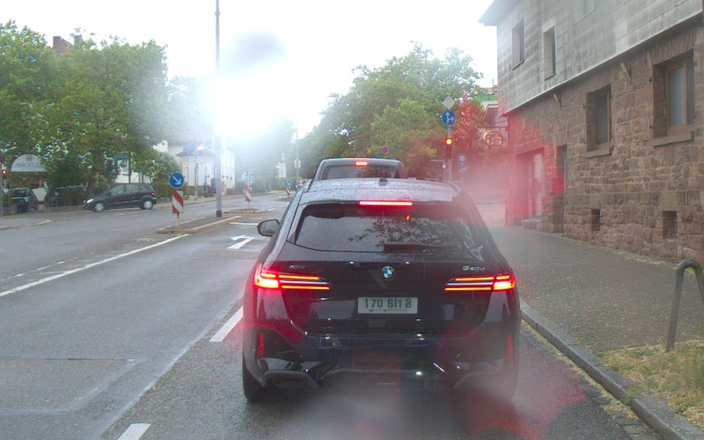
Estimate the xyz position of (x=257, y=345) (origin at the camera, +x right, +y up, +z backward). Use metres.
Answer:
(-0.56, -0.72, -5.33)

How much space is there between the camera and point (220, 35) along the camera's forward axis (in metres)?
31.9

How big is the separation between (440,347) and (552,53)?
17.2 m

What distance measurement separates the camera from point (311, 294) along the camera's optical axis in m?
5.32

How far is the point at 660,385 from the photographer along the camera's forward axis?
6.11 metres

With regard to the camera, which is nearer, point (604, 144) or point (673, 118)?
point (673, 118)

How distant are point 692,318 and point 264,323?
5.25 m

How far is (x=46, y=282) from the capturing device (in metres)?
12.9

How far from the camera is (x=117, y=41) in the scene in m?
56.1

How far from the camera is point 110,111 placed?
183 ft

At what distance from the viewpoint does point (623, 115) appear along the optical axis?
54.6ft

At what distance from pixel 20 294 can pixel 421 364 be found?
26.6 ft

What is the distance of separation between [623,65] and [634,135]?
1.29 metres

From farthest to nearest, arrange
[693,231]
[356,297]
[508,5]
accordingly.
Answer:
[508,5], [693,231], [356,297]

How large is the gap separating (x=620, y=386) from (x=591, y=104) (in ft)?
46.2

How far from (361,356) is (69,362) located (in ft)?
10.9

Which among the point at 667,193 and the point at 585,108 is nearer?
the point at 667,193

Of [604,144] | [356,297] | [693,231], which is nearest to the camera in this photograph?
[356,297]

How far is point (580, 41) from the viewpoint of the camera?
18.5 m

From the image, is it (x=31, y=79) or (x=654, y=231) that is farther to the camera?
(x=31, y=79)

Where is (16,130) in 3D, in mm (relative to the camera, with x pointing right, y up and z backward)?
(-20826, 5305, -55205)

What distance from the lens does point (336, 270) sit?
5.35 meters

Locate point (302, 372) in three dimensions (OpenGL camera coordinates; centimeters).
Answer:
(-29, -87, -530)
